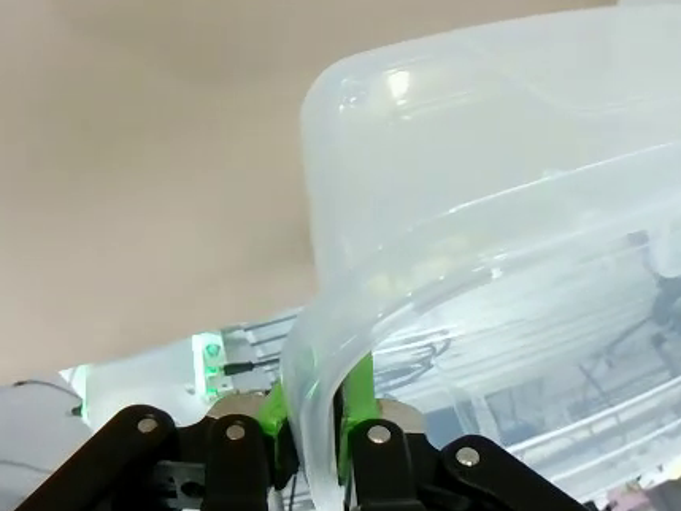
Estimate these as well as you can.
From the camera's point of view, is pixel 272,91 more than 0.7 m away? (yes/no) no
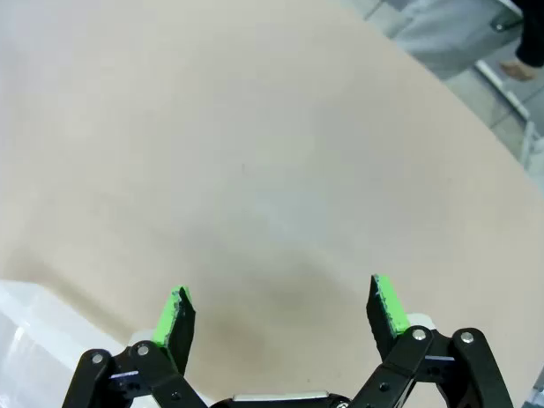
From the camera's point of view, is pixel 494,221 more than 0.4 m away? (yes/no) no
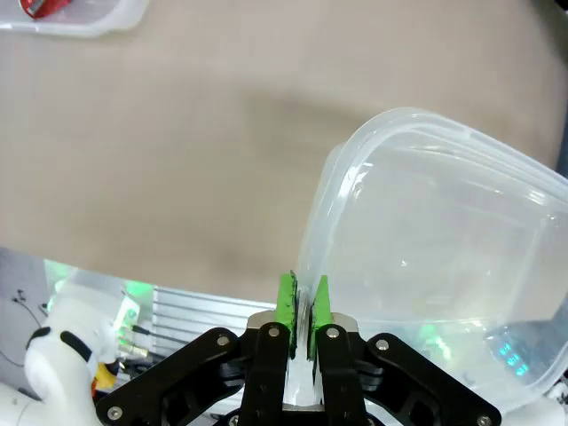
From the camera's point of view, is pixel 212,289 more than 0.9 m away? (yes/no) no
